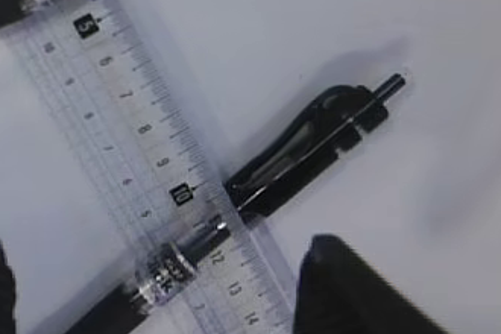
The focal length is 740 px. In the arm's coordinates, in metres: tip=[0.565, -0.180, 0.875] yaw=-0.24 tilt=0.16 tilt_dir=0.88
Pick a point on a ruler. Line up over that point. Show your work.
Ruler: at (111, 93)
Spot straight below the gripper: (127, 126)
Offset right in the image ≈ -0.003 m
Offset up in the image ≈ 0.009 m
Image right, in the arm's axes = (cos(yaw), sin(yaw)) = (cos(-0.24), sin(-0.24)) = (0.971, -0.238)
Image up, in the arm's axes = (-sin(yaw), cos(yaw)) = (0.238, 0.971)
Move = offset right × image right + offset up × image up = -0.003 × (0.971, -0.238) + 0.009 × (0.238, 0.971) = (-0.001, 0.009) m
Target = tip + move = (0.565, -0.180) + (-0.001, 0.009) = (0.564, -0.171) m
Distance to move = √((-0.001)² + 0.009²) = 0.009 m
Lined up before the move (within 0.02 m)? 0.009 < 0.02, so yes
